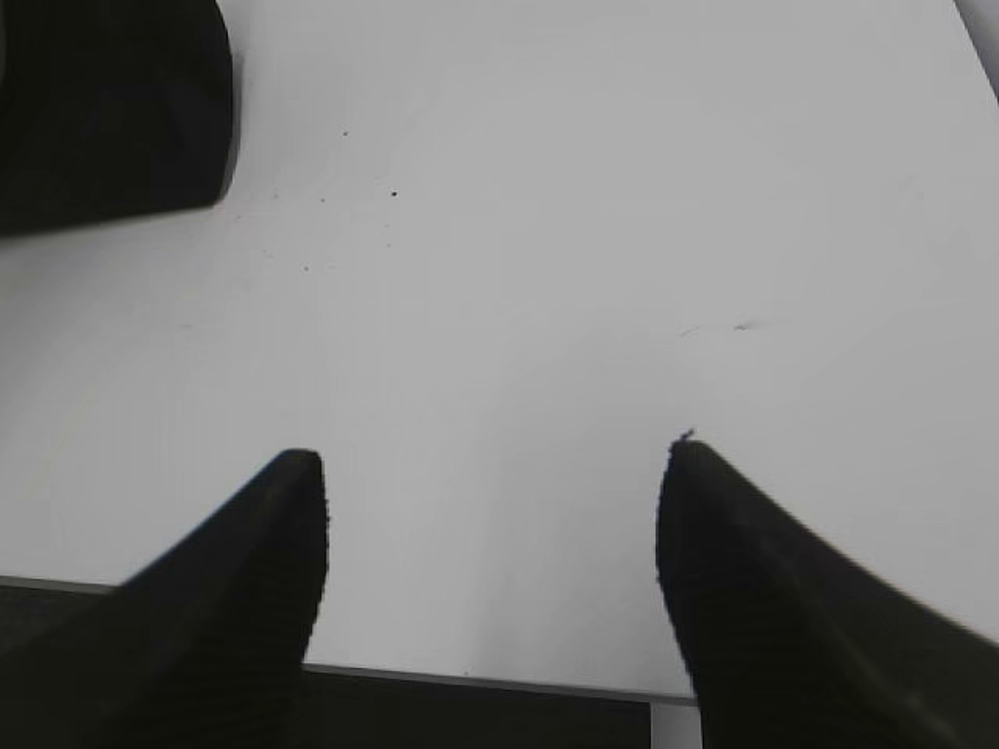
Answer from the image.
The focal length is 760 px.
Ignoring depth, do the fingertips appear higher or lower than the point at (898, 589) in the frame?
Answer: higher
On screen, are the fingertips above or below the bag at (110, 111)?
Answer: below
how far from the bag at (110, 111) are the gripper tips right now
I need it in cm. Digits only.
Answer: 37.8
